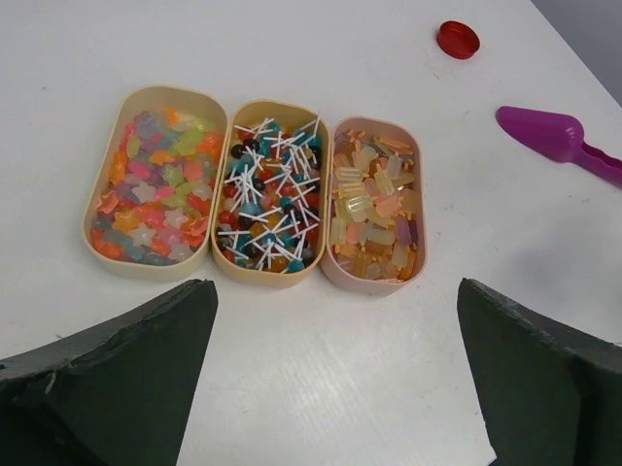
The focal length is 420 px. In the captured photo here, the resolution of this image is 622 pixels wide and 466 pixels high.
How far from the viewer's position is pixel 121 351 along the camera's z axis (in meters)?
0.090

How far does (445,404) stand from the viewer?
1.283 ft

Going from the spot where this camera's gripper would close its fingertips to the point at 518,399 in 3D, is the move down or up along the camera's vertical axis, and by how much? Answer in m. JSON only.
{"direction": "down", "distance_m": 0.019}

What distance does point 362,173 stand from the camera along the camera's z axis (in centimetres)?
44.5

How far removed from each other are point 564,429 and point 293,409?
31.8 centimetres

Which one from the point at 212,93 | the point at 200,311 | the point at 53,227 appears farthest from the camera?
the point at 212,93

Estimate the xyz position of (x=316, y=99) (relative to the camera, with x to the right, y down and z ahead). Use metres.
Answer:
(0.007, -0.162, 0.513)

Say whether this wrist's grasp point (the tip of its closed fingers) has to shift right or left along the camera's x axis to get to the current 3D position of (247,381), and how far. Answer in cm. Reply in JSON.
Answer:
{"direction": "left", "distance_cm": 6.3}

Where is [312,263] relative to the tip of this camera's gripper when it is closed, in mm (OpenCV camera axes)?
(-6, 9, 253)

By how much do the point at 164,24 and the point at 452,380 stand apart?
51.2 cm

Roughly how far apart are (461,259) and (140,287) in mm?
329

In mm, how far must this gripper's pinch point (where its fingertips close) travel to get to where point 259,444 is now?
258

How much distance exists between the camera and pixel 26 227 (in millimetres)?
384

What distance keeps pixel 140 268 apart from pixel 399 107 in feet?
1.206

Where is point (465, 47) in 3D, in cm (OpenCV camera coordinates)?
(22.5, -27.2, 60.2)

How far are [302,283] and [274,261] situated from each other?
0.040 meters

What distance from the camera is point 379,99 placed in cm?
53.5

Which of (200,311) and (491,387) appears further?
(200,311)

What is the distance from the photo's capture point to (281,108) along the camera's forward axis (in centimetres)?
44.6

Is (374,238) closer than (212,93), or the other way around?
(374,238)

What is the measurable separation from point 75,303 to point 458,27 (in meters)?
0.611

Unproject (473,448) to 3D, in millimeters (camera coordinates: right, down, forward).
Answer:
(152, 201, 379)

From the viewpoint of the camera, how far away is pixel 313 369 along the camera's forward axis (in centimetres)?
38.2

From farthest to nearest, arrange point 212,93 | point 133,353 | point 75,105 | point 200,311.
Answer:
point 212,93
point 75,105
point 200,311
point 133,353

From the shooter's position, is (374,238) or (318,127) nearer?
(374,238)

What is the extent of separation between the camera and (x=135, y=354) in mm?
95

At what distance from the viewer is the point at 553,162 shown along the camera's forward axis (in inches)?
21.79
